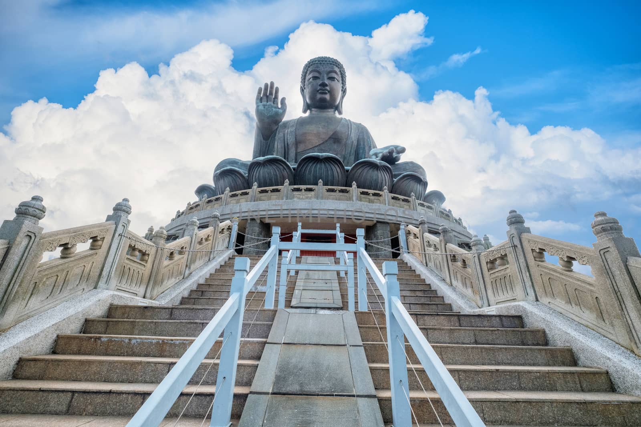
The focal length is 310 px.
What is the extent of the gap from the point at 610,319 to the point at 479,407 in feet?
7.03

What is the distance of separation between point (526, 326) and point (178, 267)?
5928mm

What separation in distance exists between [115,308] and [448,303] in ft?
17.4

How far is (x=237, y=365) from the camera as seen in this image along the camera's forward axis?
107 inches

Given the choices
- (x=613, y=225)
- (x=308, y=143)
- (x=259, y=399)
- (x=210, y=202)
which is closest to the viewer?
(x=259, y=399)

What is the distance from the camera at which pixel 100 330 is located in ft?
12.0

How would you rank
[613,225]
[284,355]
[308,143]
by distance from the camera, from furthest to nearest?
1. [308,143]
2. [613,225]
3. [284,355]

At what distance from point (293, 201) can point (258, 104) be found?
30.2 feet

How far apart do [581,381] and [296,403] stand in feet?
8.76

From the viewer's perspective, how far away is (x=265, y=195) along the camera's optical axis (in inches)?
525

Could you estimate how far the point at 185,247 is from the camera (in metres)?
6.37

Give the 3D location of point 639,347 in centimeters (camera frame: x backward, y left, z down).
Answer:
(-301, -310, 130)

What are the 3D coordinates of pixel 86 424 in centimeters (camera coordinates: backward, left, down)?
(-211, 159, 144)

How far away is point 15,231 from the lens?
3350 millimetres

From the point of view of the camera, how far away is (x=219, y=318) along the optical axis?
1.71 metres

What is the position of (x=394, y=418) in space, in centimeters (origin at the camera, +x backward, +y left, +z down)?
(-195, -46, 129)

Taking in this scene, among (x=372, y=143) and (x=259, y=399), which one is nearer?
(x=259, y=399)

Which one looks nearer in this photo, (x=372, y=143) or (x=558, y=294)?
(x=558, y=294)

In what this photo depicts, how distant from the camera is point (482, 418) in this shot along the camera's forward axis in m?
2.42

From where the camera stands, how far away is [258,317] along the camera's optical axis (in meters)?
3.83

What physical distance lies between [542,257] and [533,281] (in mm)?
363

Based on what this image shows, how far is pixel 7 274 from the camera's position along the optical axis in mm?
3219

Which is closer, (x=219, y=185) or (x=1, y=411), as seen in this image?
(x=1, y=411)
